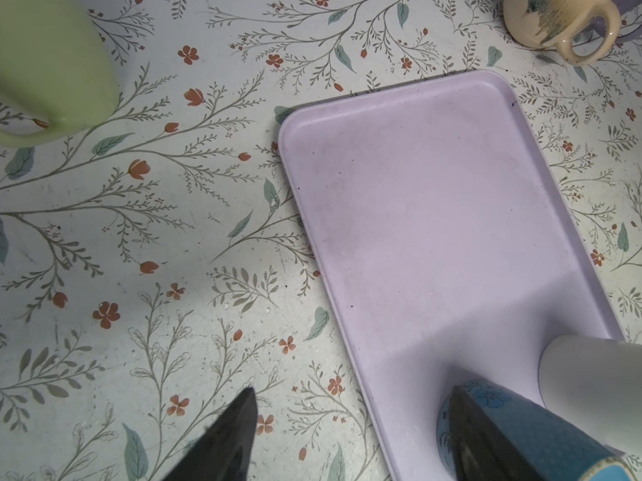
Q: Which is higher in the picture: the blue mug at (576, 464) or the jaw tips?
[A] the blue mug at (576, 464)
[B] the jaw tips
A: [B] the jaw tips
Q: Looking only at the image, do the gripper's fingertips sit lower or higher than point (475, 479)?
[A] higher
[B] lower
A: [A] higher
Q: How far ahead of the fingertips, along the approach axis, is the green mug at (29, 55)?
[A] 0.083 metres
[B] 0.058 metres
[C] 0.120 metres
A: [C] 0.120 metres
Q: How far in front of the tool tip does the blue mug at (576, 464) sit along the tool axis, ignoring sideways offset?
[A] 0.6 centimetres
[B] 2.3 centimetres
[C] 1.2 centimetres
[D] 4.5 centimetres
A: [B] 2.3 centimetres
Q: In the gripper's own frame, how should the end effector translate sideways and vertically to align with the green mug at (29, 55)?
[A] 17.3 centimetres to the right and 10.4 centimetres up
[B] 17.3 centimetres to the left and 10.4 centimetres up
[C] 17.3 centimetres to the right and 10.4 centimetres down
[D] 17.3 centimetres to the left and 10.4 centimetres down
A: [B] 17.3 centimetres to the left and 10.4 centimetres up
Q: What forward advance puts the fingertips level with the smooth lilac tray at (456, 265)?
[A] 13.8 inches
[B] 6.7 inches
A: [B] 6.7 inches
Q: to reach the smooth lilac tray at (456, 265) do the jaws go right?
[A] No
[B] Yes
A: [B] Yes
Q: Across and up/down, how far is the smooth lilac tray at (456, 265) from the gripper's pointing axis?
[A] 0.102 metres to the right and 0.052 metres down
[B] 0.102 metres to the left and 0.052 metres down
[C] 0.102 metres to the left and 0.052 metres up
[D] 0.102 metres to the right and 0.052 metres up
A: [A] 0.102 metres to the right and 0.052 metres down
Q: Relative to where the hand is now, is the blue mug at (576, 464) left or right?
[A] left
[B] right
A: [B] right
